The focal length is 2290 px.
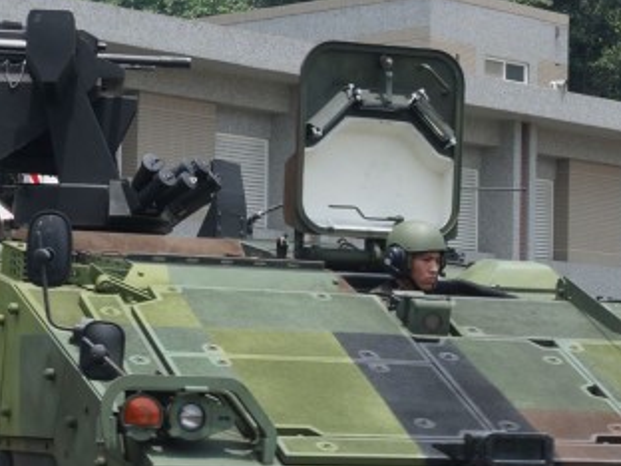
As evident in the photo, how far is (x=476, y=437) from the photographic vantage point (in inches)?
316

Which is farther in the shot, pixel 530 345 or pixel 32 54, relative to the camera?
pixel 32 54

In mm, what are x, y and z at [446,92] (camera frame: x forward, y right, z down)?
(10823, 644, -662)

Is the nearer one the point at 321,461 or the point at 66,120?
the point at 321,461

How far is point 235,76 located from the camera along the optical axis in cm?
3167

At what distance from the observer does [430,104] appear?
10760 mm

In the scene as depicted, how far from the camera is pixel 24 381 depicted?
8676 millimetres

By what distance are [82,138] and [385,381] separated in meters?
3.52

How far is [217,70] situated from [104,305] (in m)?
22.6

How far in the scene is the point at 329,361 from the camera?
8.65 m

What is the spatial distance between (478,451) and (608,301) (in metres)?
2.08

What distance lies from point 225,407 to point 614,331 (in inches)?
92.9

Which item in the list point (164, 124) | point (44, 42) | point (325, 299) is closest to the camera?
point (325, 299)

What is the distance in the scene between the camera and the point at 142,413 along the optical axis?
7.67 m

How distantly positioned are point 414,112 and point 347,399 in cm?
257

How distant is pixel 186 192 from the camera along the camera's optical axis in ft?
36.2

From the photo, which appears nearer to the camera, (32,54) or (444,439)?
(444,439)

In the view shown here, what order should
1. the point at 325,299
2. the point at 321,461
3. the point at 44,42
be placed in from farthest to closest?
the point at 44,42
the point at 325,299
the point at 321,461

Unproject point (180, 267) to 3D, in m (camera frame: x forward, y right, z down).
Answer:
(9.42, -0.54, 0.14)

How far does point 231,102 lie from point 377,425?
23591 millimetres

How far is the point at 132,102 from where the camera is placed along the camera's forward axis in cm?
1220

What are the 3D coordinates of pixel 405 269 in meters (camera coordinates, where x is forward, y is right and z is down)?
(9.68, 0.40, 0.16)

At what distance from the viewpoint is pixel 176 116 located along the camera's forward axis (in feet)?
101
